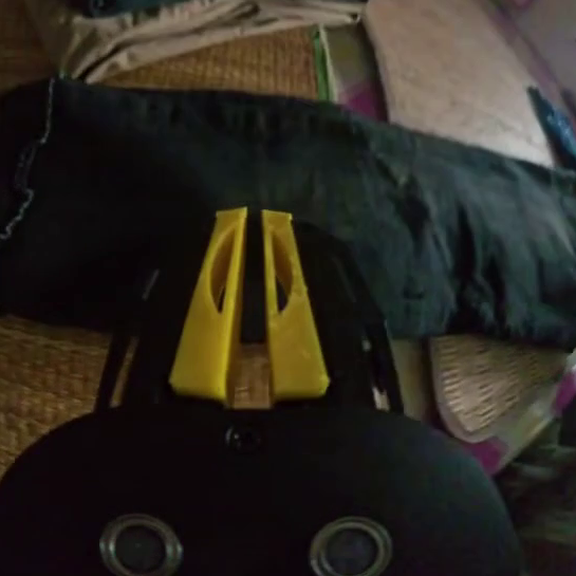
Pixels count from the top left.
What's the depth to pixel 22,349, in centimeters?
14.1 cm
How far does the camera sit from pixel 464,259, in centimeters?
29.7 cm
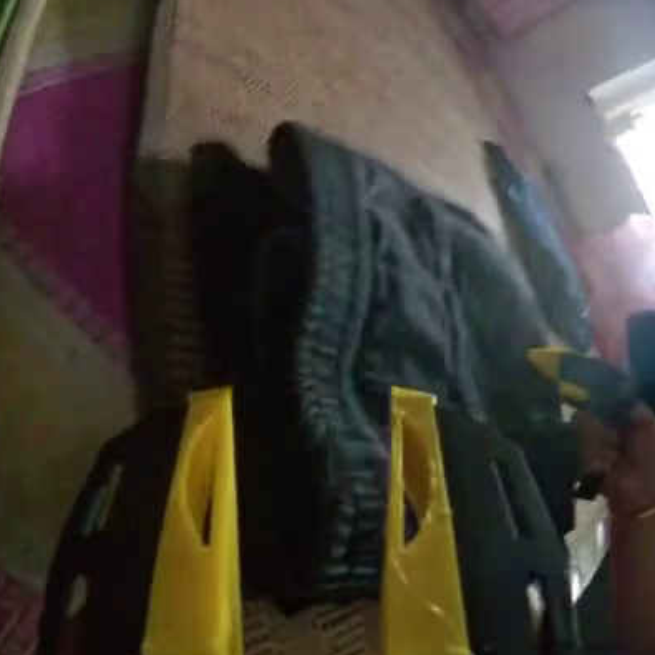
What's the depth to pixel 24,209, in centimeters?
18.0 cm
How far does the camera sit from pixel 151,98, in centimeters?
24.5 cm
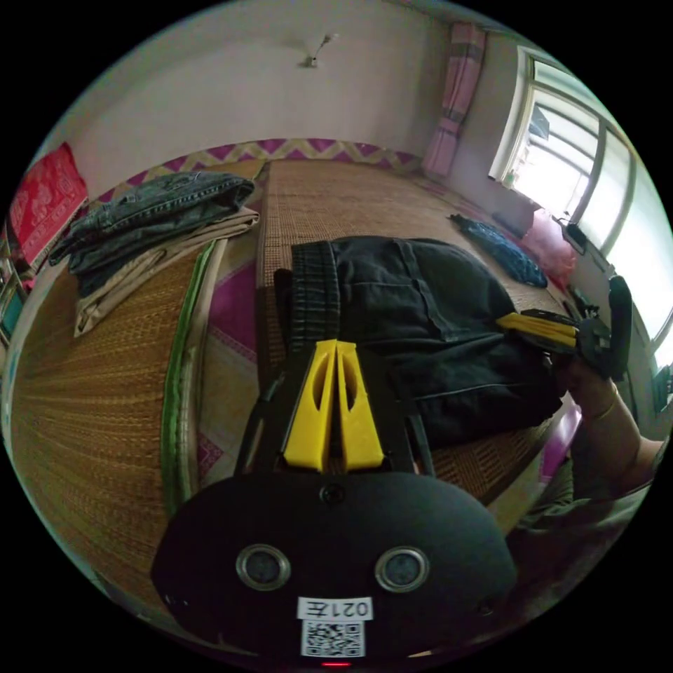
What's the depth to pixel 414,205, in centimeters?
65.6 cm
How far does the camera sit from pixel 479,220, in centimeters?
83.1 cm
